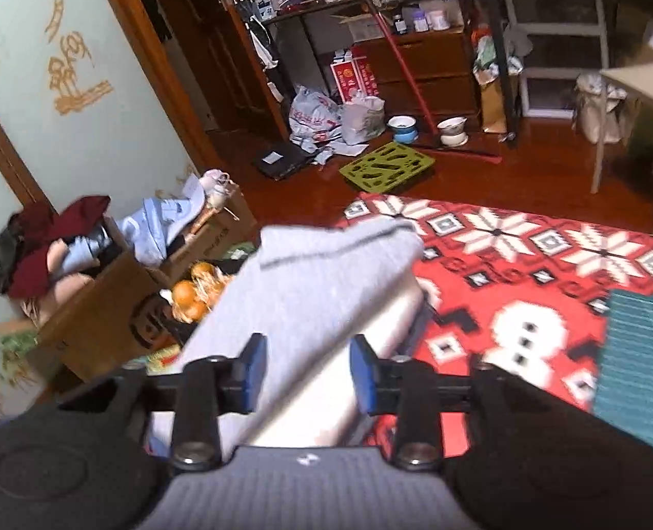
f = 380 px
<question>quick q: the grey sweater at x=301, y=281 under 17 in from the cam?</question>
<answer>Yes.</answer>
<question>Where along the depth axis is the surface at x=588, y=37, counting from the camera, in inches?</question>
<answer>43.9</answer>
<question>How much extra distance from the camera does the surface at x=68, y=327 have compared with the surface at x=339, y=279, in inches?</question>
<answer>24.0</answer>
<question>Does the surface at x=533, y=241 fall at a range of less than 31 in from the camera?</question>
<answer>Yes.</answer>
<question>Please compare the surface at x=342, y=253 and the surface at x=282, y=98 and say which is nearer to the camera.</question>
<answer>surface at x=342, y=253</answer>
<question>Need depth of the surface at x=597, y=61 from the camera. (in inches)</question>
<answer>45.9</answer>
